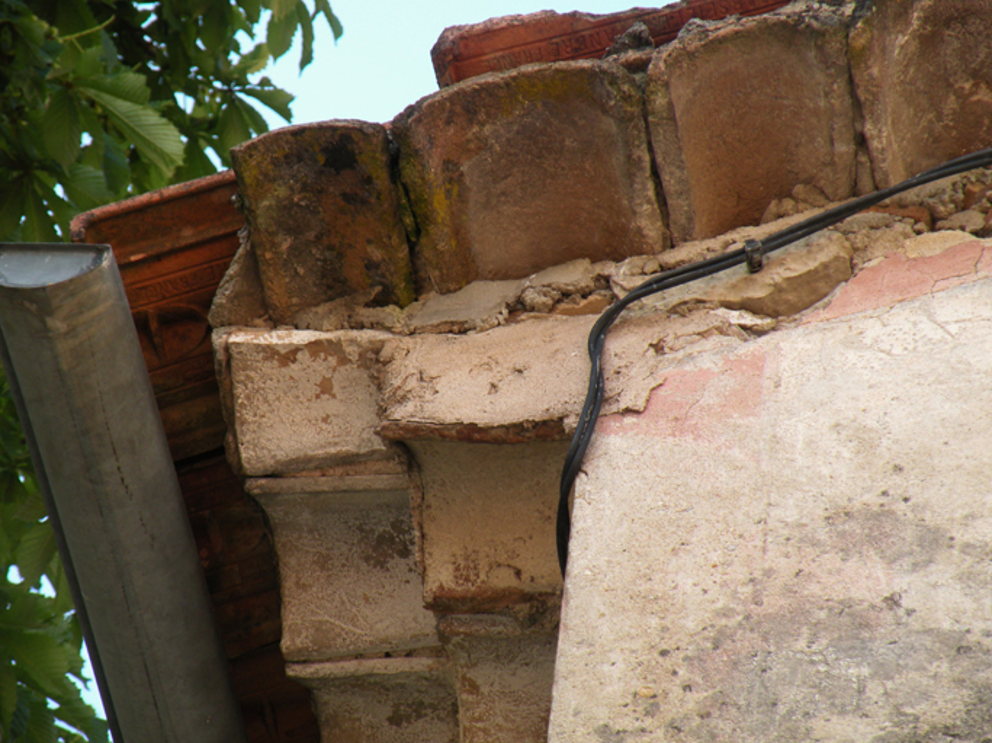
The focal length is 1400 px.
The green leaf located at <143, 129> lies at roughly 137.4 centimeters from the camera.
